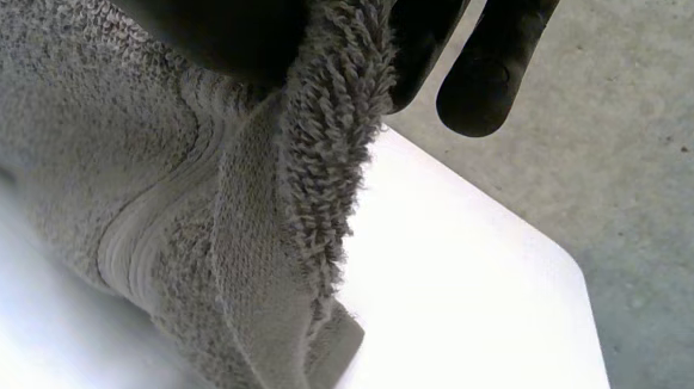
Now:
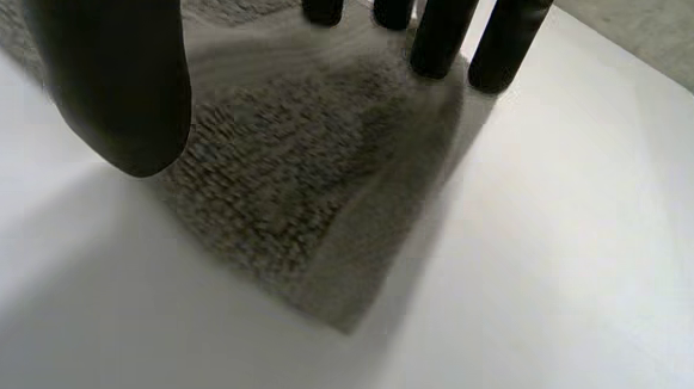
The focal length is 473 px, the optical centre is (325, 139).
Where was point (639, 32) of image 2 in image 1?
[524, 200]
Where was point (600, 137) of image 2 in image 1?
[471, 329]
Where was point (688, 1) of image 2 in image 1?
[558, 180]
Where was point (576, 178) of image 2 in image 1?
[443, 379]
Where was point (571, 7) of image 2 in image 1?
[470, 176]
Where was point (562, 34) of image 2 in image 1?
[457, 209]
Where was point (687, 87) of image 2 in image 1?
[565, 247]
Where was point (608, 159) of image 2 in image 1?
[474, 352]
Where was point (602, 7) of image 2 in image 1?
[494, 178]
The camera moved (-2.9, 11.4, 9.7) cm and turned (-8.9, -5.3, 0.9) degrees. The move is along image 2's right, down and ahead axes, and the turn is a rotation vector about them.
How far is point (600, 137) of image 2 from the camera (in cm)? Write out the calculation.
In image 1: (471, 329)
Lens distortion: small
Corrected for the turn = (471, 329) rotated by (8.9, 5.3, -0.9) degrees = (514, 250)
Shift in y = 250 - 137 = 113 px
Pixels from centre = 250 - 139 = 111 px
Depth = (focal length * move down - pixels from centre * move ahead) / shift = (473 * 11.4 - 111 * 9.7) / 113 = (5392.2 - 1076.7) / 113 = 4315.5 / 113 = 38.2 cm
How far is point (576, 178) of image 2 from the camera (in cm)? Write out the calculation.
In image 1: (443, 379)
Lens distortion: small
Corrected for the turn = (443, 379) rotated by (8.9, 5.3, -0.9) degrees = (485, 296)
Shift in y = 296 - 178 = 118 px
Pixels from centre = 296 - 139 = 157 px
Depth = (focal length * move down - pixels from centre * move ahead) / shift = (473 * 11.4 - 157 * 9.7) / 118 = (5392.2 - 1522.9) / 118 = 3869.3 / 118 = 32.8 cm
